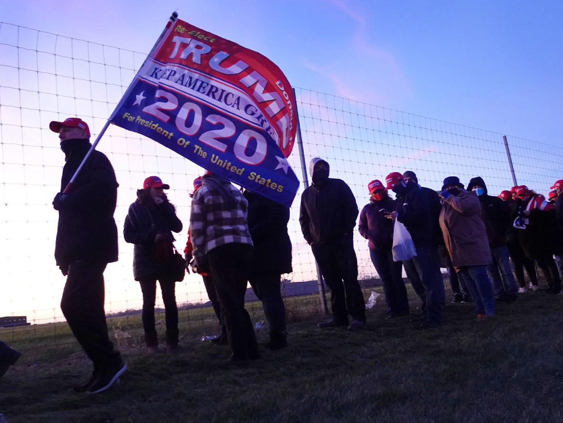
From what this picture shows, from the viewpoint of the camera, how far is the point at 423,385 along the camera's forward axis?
322 cm

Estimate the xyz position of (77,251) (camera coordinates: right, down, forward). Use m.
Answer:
(-1.33, 0.26, 3.55)

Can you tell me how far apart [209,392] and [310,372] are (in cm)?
84

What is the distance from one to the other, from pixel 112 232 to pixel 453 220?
4.13m

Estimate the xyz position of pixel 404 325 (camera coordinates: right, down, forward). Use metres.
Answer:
(1.39, 1.28, 6.13)

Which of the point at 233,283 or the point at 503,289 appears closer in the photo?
the point at 233,283

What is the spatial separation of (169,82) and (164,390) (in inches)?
88.9

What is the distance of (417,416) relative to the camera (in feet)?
8.70

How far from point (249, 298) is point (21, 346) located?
13.0 feet

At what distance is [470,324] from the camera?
582 centimetres

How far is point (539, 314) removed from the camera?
6.20 m

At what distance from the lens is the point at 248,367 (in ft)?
13.6

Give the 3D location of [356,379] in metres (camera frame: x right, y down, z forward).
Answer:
(0.47, 1.06, 3.42)

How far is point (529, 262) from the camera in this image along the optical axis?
9639mm

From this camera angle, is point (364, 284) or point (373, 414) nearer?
point (373, 414)

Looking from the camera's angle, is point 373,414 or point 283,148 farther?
point 283,148

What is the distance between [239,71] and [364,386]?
8.98 ft

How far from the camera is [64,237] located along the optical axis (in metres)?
3.59

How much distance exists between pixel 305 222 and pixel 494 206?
3.37 meters

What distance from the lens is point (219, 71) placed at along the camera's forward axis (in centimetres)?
445

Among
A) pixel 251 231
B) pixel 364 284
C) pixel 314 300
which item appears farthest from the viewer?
pixel 364 284

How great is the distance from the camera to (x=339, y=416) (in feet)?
8.93

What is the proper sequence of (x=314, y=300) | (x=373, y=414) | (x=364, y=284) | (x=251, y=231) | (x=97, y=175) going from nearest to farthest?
(x=373, y=414), (x=97, y=175), (x=251, y=231), (x=314, y=300), (x=364, y=284)
